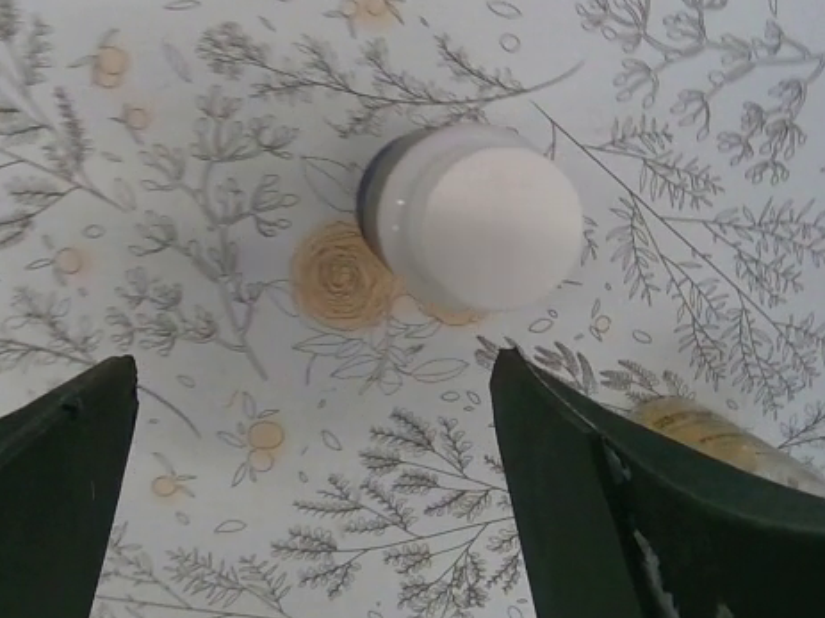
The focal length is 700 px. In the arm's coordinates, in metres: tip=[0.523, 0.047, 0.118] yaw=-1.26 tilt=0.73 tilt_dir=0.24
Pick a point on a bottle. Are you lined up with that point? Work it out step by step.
Bottle: pixel (469, 212)
Going straight down, the gripper lands at: (300, 294)
Offset right in the picture ≈ 0.036 m
Offset up in the picture ≈ 0.033 m
Picture right, in the arm's axes = (cos(yaw), sin(yaw)) = (cos(-1.26), sin(-1.26)) = (0.306, -0.952)
Picture up, in the arm's axes = (-sin(yaw), cos(yaw)) = (0.952, 0.306)
Move = offset right × picture right + offset up × picture up = 0.036 × (0.306, -0.952) + 0.033 × (0.952, 0.306) = (0.042, -0.024) m
Goal = tip + move = (0.523, 0.047) + (0.042, -0.024) = (0.565, 0.023) m
Distance to move = √(0.042² + (-0.024)²) = 0.048 m
Lined up (within 0.02 m)? 0.048 ≥ 0.02, so no
